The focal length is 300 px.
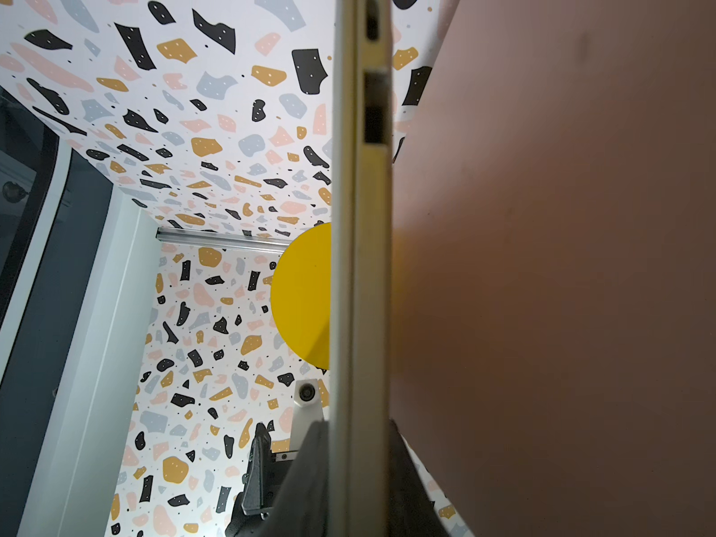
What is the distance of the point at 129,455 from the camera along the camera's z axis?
2.406 ft

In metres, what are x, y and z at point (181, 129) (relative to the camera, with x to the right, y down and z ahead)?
(-0.266, -0.194, 0.448)

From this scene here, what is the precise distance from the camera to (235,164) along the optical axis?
1.688 ft

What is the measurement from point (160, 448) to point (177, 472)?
0.069m

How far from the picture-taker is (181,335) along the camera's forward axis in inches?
31.20

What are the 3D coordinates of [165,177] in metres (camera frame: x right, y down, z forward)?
(-0.373, -0.164, 0.576)

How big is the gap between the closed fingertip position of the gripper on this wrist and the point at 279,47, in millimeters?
352

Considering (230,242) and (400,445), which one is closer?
(400,445)

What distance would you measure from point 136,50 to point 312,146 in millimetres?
223

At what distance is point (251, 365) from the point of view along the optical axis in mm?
792

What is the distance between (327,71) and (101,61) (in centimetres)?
27.1

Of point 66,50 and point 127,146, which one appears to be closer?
point 66,50

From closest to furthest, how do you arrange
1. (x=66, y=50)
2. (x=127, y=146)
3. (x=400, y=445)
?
(x=400, y=445), (x=66, y=50), (x=127, y=146)

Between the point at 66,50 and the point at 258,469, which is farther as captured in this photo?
the point at 66,50

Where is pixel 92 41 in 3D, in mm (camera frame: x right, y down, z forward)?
(-294, -234, 327)

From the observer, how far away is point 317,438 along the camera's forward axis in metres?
0.085

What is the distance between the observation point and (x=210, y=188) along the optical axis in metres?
0.599

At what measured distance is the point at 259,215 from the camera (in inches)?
27.16

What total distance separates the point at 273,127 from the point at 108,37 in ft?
0.615

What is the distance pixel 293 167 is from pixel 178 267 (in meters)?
0.517

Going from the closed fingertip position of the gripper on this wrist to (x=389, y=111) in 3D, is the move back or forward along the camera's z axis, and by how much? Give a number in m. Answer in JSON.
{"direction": "back", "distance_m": 0.038}

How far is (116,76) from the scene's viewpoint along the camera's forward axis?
369 millimetres

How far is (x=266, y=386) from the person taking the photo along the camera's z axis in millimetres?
786

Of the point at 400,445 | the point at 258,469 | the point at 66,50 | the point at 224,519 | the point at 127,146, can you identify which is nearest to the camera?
the point at 400,445

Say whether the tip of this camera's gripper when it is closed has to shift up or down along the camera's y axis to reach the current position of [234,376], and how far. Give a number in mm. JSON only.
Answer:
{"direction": "down", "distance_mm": 213}

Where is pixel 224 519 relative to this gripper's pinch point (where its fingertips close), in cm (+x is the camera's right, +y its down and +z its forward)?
(-31.9, 51.0, 62.4)

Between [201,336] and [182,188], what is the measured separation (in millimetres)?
375
